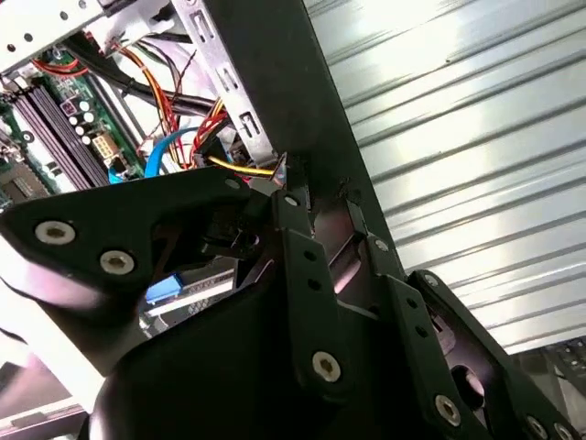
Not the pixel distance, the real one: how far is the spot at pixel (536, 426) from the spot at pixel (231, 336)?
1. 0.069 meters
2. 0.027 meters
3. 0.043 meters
1.
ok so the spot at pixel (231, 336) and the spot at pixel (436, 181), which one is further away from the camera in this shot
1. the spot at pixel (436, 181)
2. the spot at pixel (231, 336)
1.
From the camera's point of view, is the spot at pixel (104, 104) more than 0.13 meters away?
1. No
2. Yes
2.
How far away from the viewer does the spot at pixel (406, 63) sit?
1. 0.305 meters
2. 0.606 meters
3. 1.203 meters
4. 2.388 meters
1.
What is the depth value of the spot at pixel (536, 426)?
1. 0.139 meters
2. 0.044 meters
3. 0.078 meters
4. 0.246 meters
3.
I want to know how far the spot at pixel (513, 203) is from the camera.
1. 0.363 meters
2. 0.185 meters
1.
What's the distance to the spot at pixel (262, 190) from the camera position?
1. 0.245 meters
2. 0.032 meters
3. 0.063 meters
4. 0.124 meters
4.
